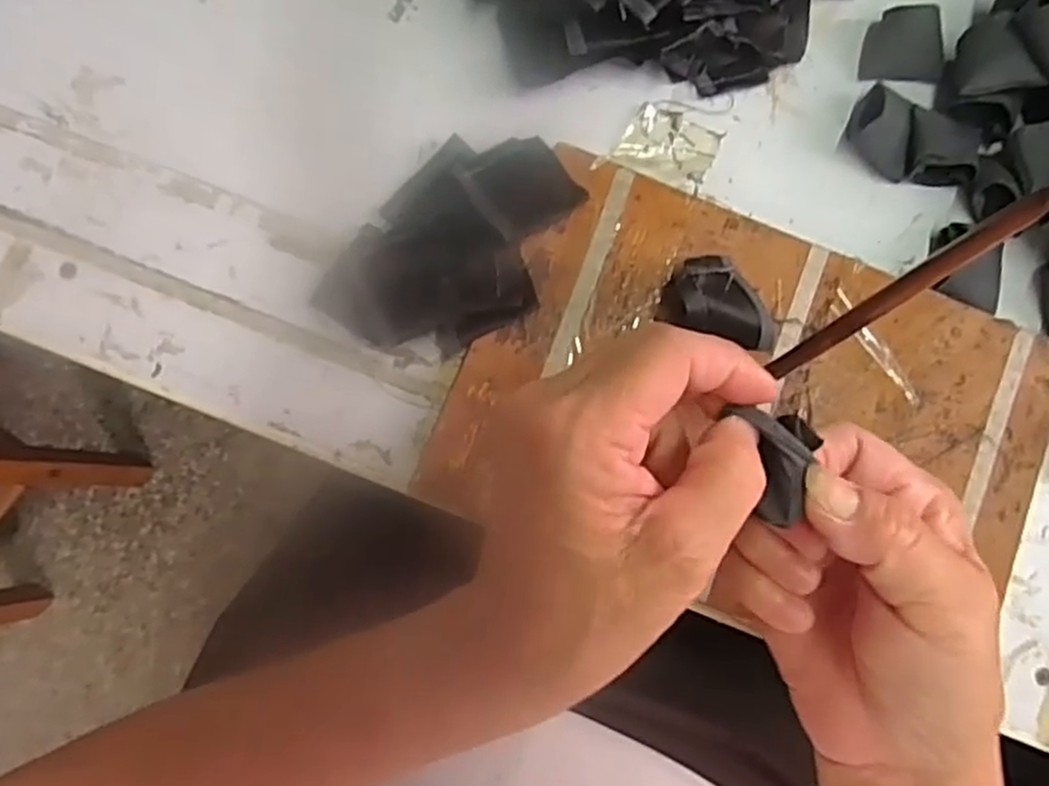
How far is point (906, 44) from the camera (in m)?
0.386
